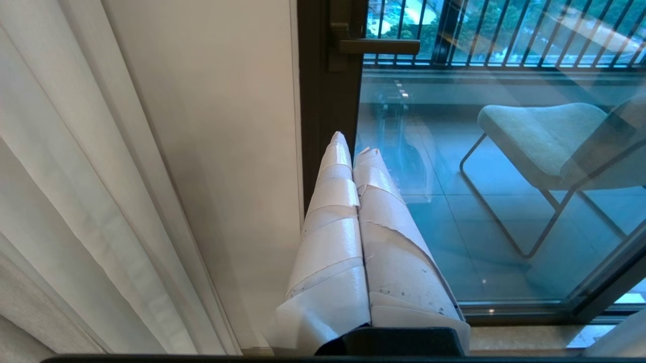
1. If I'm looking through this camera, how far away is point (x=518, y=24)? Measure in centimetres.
Approximately 53.4 cm
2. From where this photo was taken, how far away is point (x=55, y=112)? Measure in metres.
Approximately 0.342 m
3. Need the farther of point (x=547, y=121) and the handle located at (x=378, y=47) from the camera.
Point (x=547, y=121)
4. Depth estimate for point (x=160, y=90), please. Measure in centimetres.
Approximately 45.7 cm
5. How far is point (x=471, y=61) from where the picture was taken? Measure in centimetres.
Approximately 57.6 cm
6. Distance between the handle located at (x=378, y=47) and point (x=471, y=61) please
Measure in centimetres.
Approximately 21.9 cm
